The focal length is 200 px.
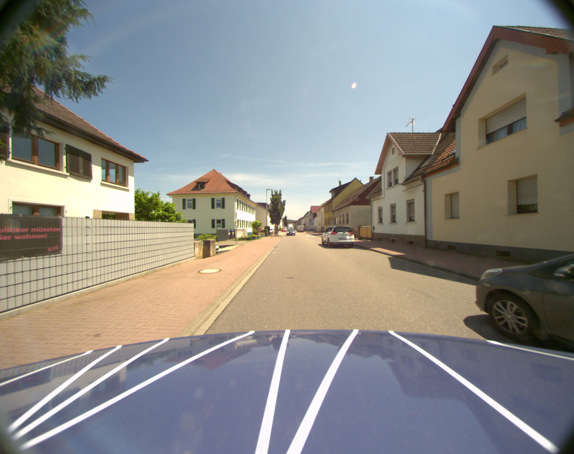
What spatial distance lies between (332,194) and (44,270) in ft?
137

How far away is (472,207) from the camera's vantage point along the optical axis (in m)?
9.17

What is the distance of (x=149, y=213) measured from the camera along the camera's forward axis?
15.5 metres

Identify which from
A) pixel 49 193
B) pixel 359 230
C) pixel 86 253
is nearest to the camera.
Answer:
pixel 86 253

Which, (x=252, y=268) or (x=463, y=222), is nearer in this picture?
(x=252, y=268)

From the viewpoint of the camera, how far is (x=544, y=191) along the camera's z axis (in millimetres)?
6558

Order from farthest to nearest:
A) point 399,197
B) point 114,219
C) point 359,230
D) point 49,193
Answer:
1. point 359,230
2. point 399,197
3. point 114,219
4. point 49,193

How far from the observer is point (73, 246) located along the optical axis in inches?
175

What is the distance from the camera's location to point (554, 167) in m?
6.31

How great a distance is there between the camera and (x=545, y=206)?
258 inches

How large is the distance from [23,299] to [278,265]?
6.91 metres

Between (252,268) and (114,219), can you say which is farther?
(114,219)

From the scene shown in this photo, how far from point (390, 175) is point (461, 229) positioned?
887 centimetres

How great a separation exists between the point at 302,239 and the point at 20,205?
2239 cm

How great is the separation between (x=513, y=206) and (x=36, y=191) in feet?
60.1

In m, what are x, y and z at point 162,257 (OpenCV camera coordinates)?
(-4.65, 1.03, 7.46)

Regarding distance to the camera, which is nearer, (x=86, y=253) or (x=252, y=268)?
(x=86, y=253)

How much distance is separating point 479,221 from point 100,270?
44.9 feet

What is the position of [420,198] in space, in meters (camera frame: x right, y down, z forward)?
(8.61, -1.99, 13.08)

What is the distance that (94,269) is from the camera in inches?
193

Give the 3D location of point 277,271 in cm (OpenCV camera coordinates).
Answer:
(-41, 161, 775)

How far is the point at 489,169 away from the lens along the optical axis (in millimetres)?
8353

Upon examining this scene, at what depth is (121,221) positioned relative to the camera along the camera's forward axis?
12120 mm
